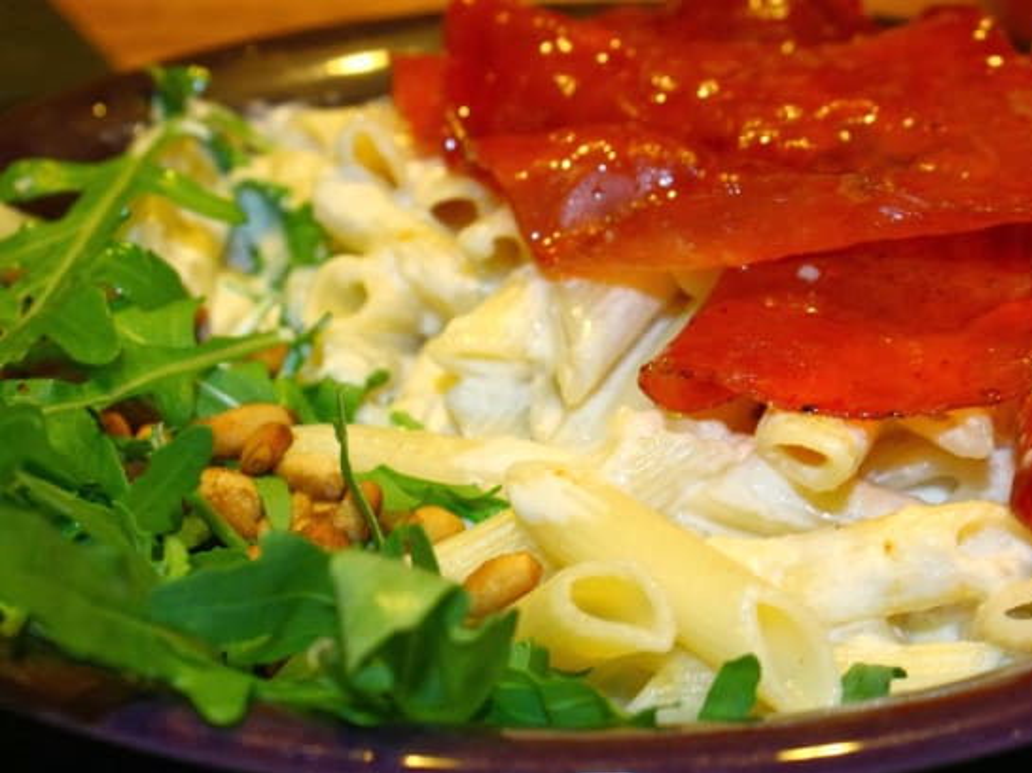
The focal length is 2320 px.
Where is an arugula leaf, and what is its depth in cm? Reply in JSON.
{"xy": [254, 601], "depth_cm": 28.3}
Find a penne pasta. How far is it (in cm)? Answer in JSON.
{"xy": [682, 576], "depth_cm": 32.0}
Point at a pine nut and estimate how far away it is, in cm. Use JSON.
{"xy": [243, 425], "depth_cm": 36.0}
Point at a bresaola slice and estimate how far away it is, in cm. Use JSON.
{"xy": [890, 324], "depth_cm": 34.0}
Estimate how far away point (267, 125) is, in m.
0.471
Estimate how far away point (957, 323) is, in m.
0.339
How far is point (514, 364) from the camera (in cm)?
37.2
